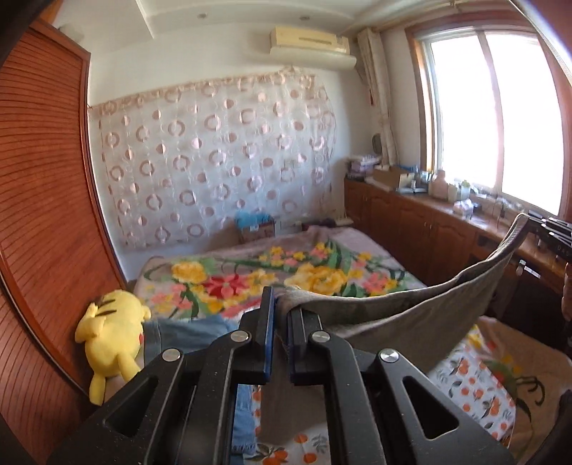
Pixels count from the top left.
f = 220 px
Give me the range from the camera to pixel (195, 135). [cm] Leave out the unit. 161.6
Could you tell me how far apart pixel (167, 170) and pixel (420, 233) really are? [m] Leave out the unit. 2.092
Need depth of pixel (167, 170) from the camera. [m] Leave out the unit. 1.641
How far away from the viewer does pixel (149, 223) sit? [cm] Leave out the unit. 174.5
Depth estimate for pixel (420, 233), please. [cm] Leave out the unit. 140.2
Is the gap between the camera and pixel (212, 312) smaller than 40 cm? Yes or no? no
